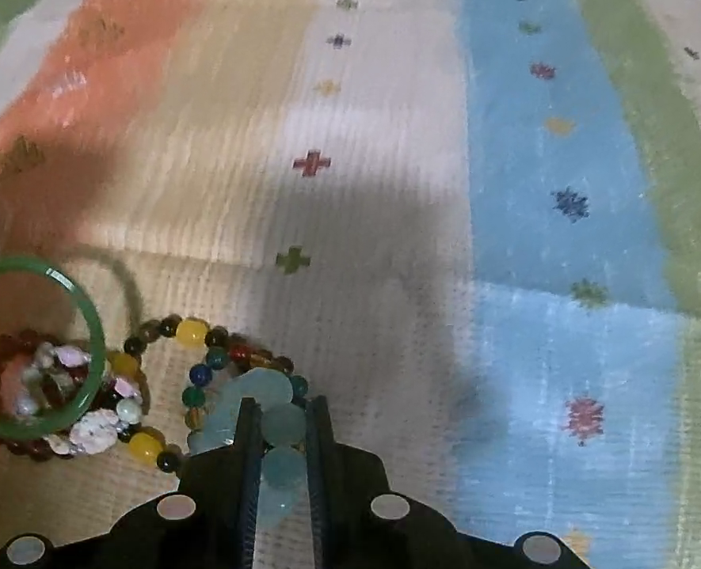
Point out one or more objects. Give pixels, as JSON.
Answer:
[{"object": "pale blue translucent bead bracelet", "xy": [281, 427]}]

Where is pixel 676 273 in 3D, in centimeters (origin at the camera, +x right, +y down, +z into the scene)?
(18.3, -0.8, 22.8)

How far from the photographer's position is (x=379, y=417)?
0.628 feet

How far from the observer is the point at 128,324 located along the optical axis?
20.8cm

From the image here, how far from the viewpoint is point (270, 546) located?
16.7cm

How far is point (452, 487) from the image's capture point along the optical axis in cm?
17.9

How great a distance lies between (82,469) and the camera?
17.6 cm

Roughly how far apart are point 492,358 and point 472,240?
0.191 ft

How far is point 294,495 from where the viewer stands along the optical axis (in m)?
0.12

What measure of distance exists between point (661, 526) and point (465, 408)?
0.12 m

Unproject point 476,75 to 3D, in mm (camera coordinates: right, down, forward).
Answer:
(84, -134, 288)

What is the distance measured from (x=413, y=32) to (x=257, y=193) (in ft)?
0.57

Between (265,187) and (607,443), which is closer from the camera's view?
(607,443)

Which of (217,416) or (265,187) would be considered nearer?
(217,416)

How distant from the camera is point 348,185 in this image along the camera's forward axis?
0.24 metres

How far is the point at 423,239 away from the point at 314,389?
3.44 inches

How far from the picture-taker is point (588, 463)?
0.18 metres

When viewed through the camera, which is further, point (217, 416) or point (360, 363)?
point (360, 363)
